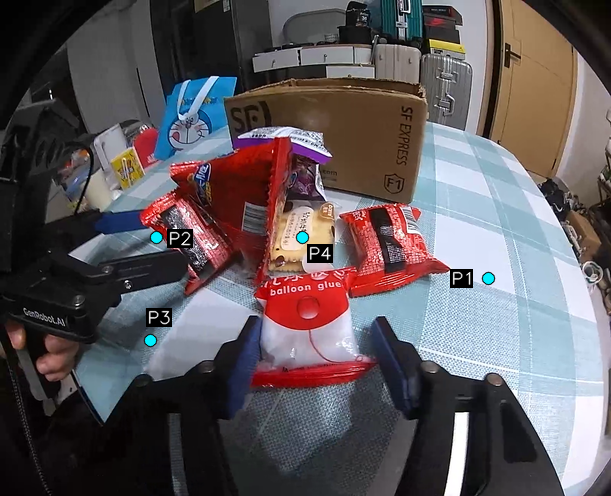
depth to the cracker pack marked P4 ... 16 cm
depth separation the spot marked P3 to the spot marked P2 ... 8 cm
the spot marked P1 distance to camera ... 14 cm
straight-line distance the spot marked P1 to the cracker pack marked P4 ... 15 cm
